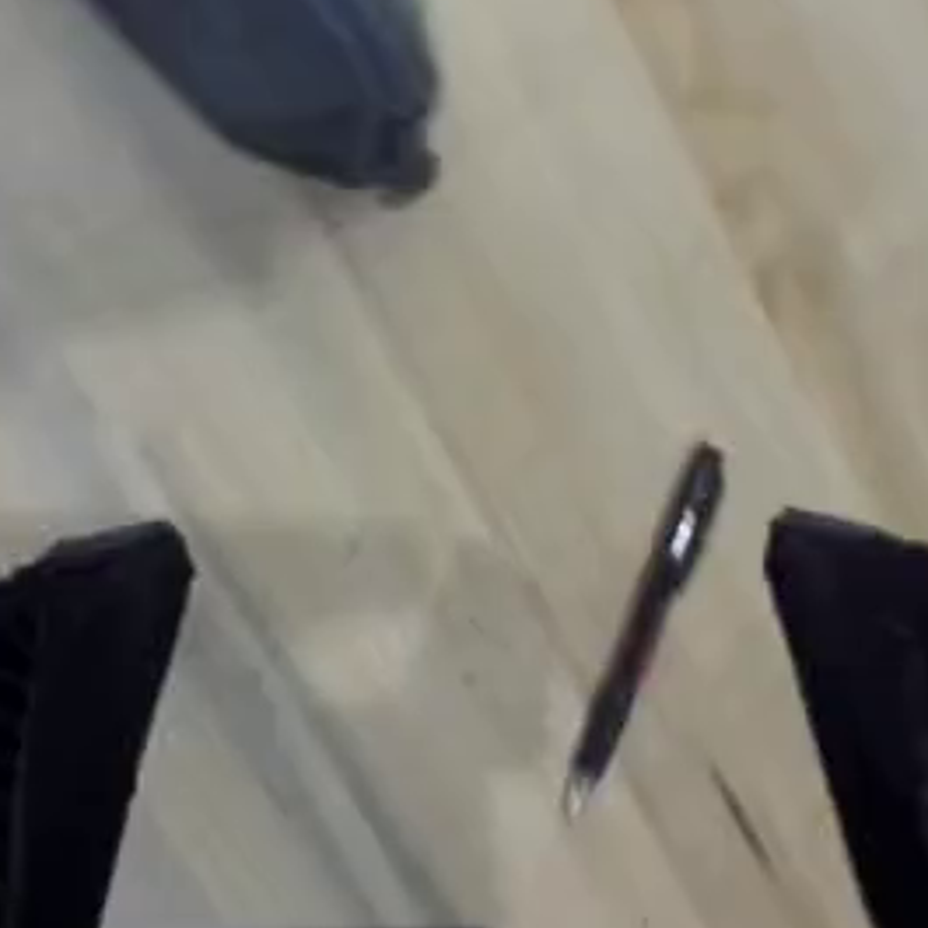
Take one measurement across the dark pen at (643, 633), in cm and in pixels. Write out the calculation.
True size: about 14.6 cm
Edges: (572, 819), (714, 449)
Apparent size = sqrt((714 - 572)^2 + (819 - 449)^2) = 396 px
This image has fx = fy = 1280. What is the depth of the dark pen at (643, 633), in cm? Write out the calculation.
Depth = focal length * true size / apparent size = 1280 * 14.6 / 396 = 47.2 cm
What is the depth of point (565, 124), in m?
0.457
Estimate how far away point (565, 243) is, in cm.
45.9
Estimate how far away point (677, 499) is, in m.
0.476
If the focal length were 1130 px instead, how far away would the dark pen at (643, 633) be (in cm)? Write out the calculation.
Depth = focal length * true size / apparent size = 1130 * 14.6 / 396 = 41.7 cm
